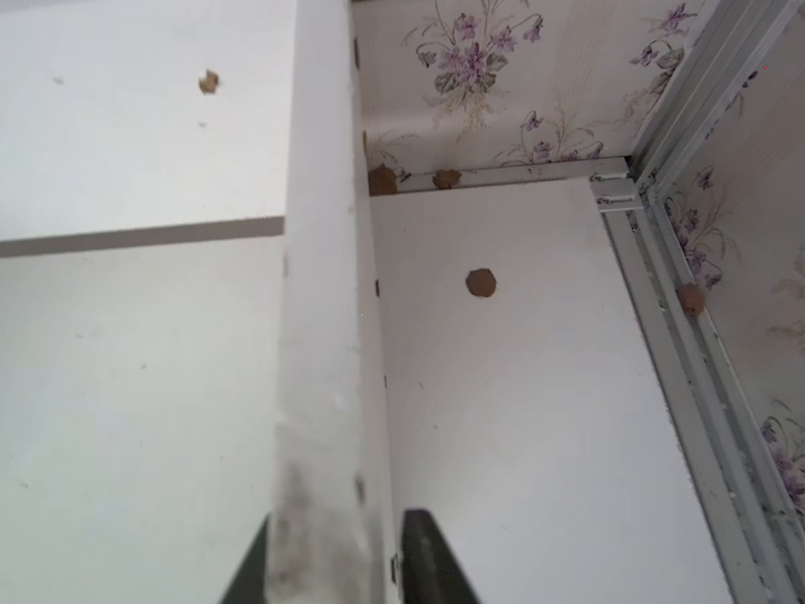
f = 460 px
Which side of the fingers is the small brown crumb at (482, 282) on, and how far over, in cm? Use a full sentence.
The left/right gap between the gripper fingers and the small brown crumb at (482, 282) measures 14.2 cm right.
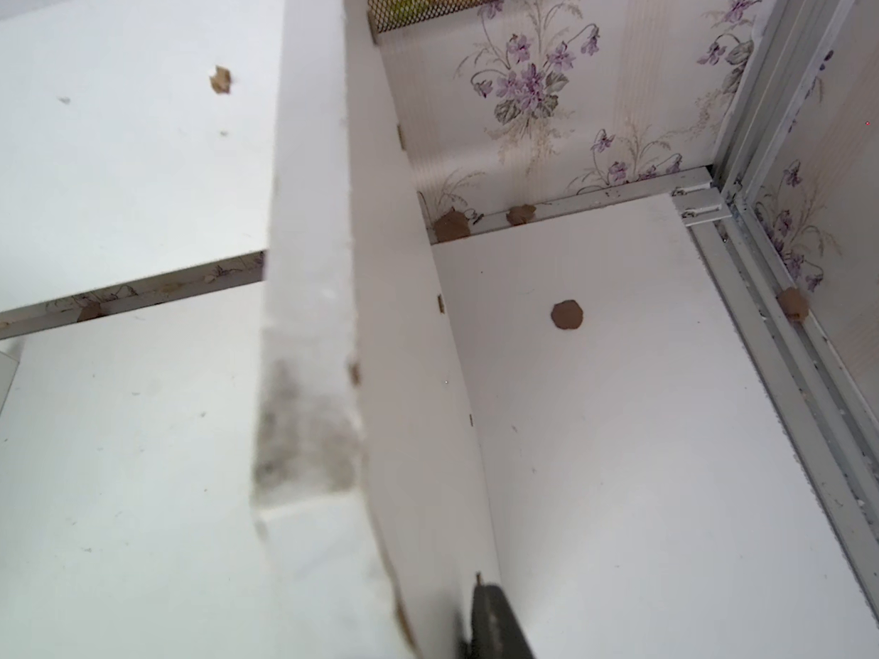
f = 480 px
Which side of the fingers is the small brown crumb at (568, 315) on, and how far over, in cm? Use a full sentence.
The left/right gap between the gripper fingers and the small brown crumb at (568, 315) measures 13.6 cm right.
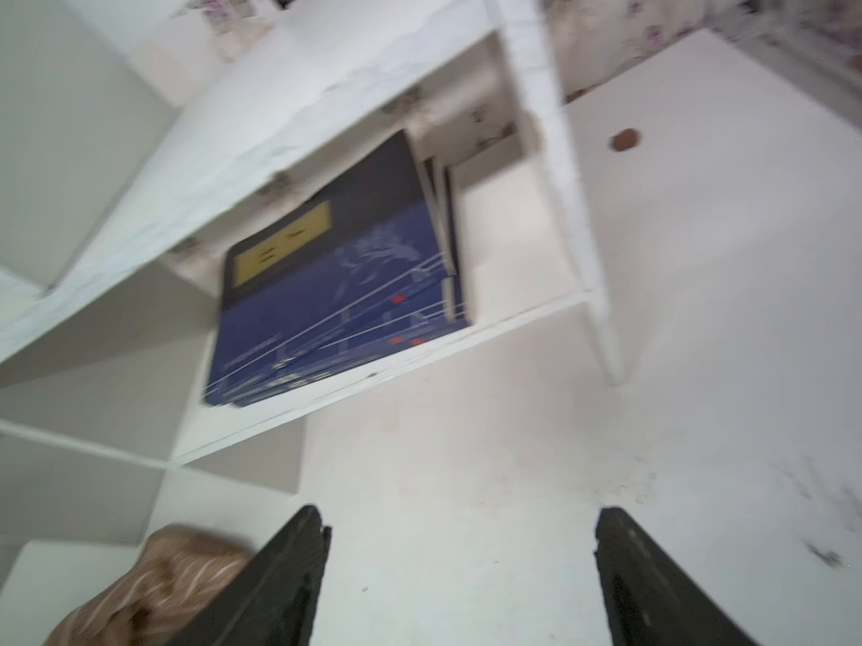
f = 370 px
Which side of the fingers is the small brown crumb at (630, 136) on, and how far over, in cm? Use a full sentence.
The left/right gap between the gripper fingers and the small brown crumb at (630, 136) measures 18.4 cm right.
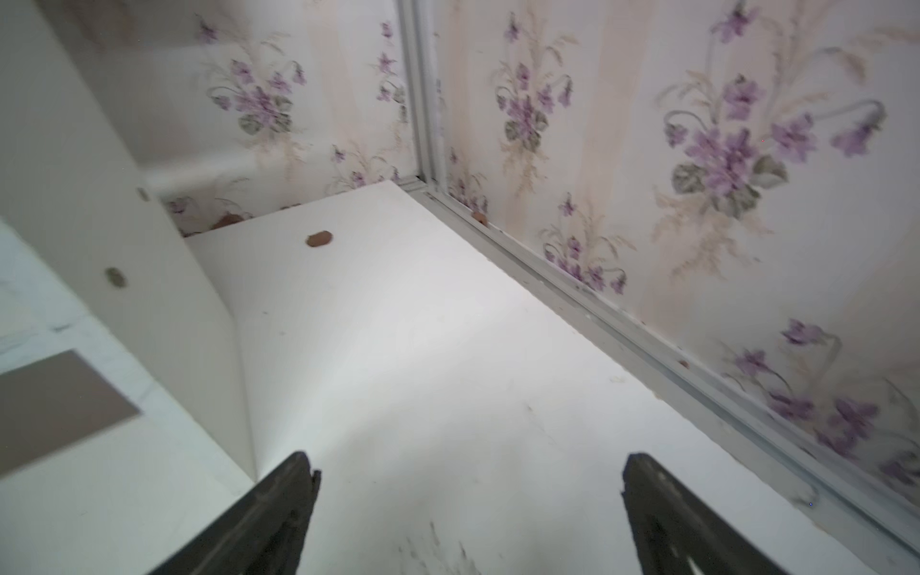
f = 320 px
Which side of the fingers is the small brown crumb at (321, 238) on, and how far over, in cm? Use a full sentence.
The left/right gap between the gripper fingers and the small brown crumb at (321, 238) measures 17.1 cm left.
